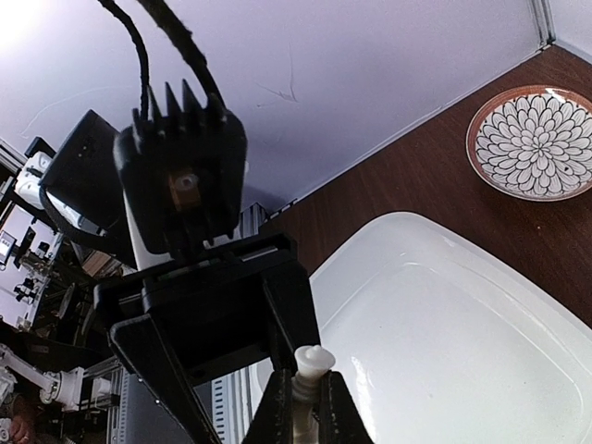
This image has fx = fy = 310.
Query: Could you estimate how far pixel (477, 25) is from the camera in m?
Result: approx. 0.418 metres
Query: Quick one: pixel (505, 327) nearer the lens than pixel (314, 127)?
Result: yes
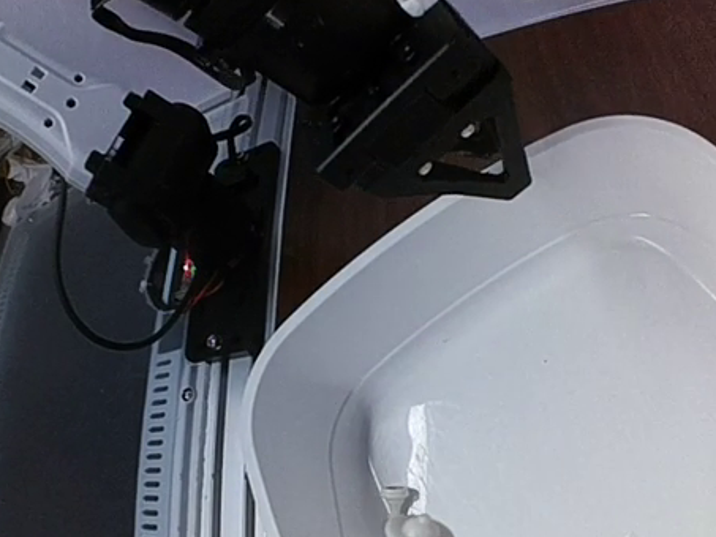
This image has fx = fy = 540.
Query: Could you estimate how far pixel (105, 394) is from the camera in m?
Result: approx. 0.436 metres
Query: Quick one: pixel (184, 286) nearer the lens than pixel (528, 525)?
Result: no
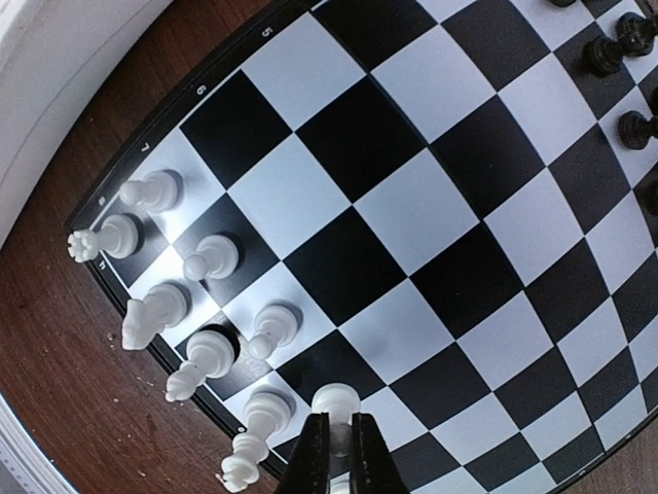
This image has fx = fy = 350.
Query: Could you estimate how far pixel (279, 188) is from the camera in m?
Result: approx. 0.117 metres
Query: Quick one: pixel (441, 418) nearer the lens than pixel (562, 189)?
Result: no
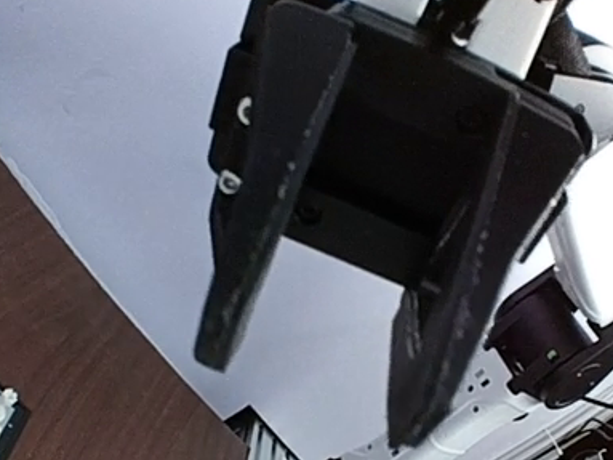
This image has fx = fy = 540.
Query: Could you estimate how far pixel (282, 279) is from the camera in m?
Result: approx. 0.669 metres
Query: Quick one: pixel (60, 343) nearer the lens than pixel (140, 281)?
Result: yes
